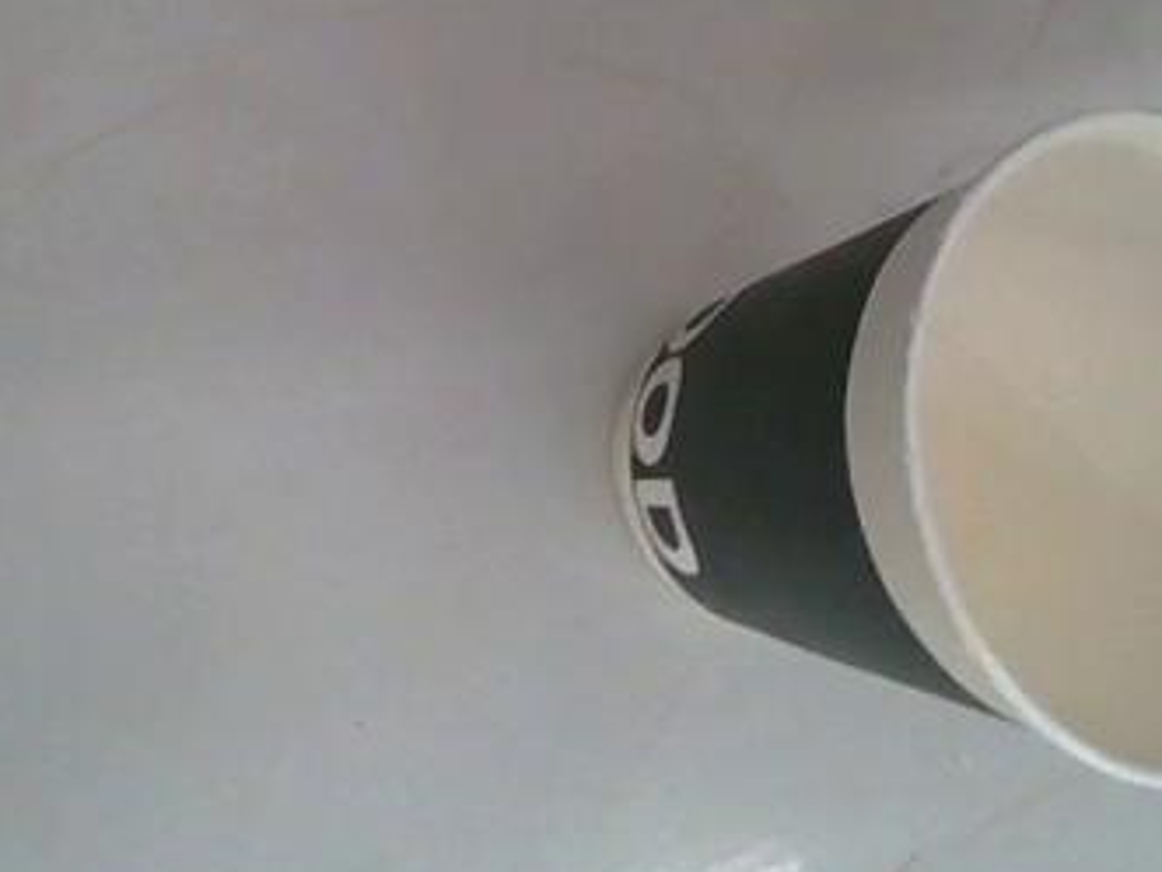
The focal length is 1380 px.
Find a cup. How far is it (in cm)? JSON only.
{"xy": [1086, 439], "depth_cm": 23.6}
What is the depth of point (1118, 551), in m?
0.225
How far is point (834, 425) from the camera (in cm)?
18.3
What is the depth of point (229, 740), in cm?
23.1
